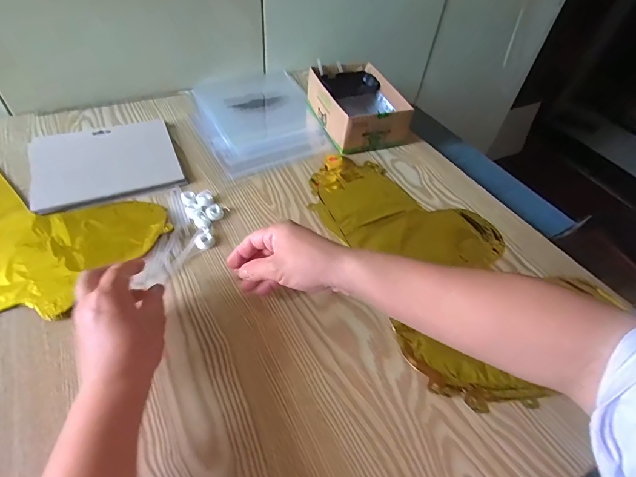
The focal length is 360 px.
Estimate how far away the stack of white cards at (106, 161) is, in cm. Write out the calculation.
Edges: (30, 182), (176, 153)
Real size ≈ 22.1 cm
Size in pixels = sqrt((176 - 30)^2 + (182 - 153)^2) = 149 px
Depth = focal length * real size / size in pixels = 360 * 22.1 / 149 = 53.4 cm
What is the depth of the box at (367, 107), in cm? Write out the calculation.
Edges: (310, 106), (412, 106)
Real size ≈ 18.3 cm
Size in pixels = 412 - 310 = 102 px
Depth = focal length * real size / size in pixels = 360 * 18.3 / 102 = 64.6 cm
